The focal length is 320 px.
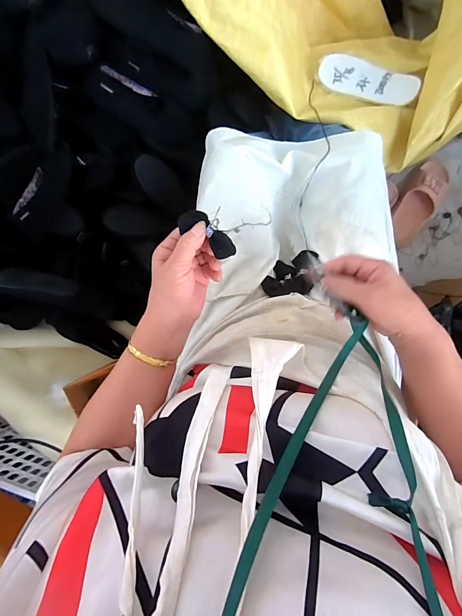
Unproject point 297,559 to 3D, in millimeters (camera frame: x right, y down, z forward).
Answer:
(37, 141, 181)

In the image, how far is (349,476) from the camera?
23.3 cm

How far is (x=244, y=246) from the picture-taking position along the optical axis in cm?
53.1

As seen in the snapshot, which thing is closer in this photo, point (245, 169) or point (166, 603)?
point (166, 603)

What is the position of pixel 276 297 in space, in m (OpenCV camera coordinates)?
(0.071, -0.017, 0.505)

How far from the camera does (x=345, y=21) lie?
2.283ft

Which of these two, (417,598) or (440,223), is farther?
(440,223)

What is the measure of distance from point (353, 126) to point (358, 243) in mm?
260

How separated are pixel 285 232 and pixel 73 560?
527 millimetres

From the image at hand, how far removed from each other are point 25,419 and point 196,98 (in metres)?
0.92

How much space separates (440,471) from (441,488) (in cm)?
1.6

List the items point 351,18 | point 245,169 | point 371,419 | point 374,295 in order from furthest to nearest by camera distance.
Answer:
point 351,18 > point 245,169 > point 374,295 > point 371,419

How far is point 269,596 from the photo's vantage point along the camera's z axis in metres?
0.17

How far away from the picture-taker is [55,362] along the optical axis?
0.94m

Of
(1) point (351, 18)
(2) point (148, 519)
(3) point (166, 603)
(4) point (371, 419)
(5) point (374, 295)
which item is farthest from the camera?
(1) point (351, 18)

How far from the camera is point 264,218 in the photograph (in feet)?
1.85

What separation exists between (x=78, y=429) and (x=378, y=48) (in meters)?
0.87

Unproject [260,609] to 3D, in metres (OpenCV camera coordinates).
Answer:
(0.014, 0.149, 0.161)

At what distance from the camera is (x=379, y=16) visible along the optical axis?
680 millimetres

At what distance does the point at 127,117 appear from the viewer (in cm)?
67.2

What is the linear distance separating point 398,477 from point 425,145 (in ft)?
1.98

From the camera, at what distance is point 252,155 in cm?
55.3

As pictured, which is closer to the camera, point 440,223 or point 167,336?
point 167,336
